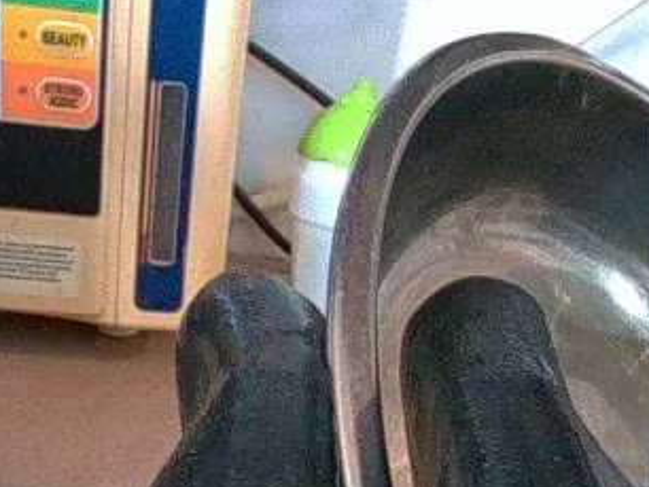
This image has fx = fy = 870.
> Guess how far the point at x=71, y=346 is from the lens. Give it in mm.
348 mm
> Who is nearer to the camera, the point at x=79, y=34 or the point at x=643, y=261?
the point at x=643, y=261
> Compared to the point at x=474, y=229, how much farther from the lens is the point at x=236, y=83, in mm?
146 mm
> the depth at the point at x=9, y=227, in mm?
310 mm
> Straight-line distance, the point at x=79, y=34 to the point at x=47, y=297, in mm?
97 mm
